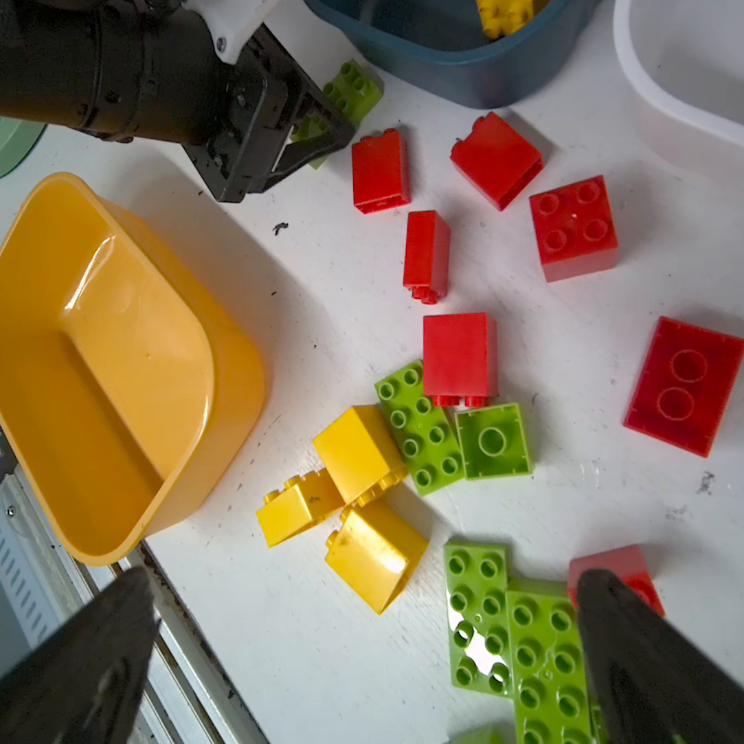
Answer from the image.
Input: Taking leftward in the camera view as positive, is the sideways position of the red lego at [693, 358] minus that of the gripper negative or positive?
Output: Negative.
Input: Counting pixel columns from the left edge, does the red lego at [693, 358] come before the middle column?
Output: No.
